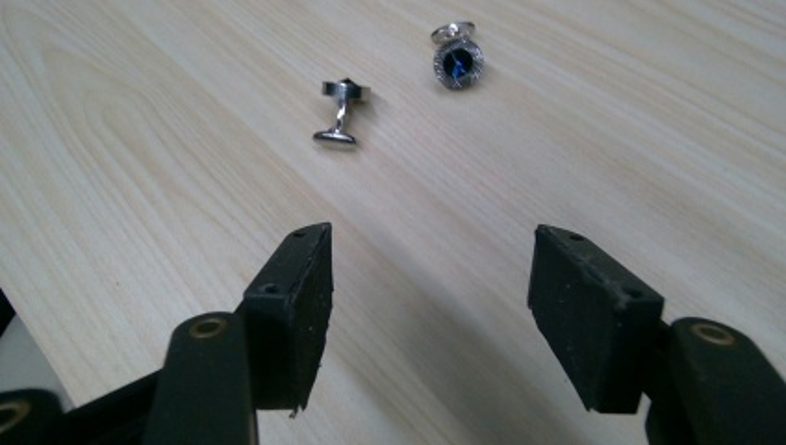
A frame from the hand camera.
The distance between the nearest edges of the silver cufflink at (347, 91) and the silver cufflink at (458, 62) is 2.6 centimetres.
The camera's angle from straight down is 19 degrees.
